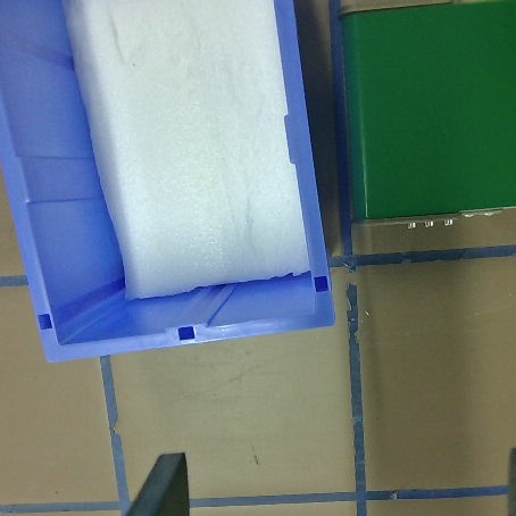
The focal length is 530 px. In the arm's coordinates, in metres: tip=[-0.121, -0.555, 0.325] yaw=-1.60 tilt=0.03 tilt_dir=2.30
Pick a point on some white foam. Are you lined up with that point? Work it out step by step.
White foam: at (182, 85)
Going straight down, the gripper lands at: (330, 321)
Error right in the image ≈ -0.116 m
Error up in the image ≈ 0.176 m
Image right, in the arm's axes = (cos(yaw), sin(yaw)) = (cos(-1.60), sin(-1.60)) = (-0.029, -1.000)
Image up, in the arm's axes = (-sin(yaw), cos(yaw)) = (1.000, -0.029)
Move = error right * image right + error up * image up = -0.116 * (-0.029, -1.000) + 0.176 * (1.000, -0.029) = (0.179, 0.111) m
Goal = tip + move = (-0.121, -0.555) + (0.179, 0.111) = (0.058, -0.444) m
Distance to move = sqrt(0.179^2 + 0.111^2) = 0.211 m
Lined up (within 0.02 m)? 0.211 >= 0.02, so no
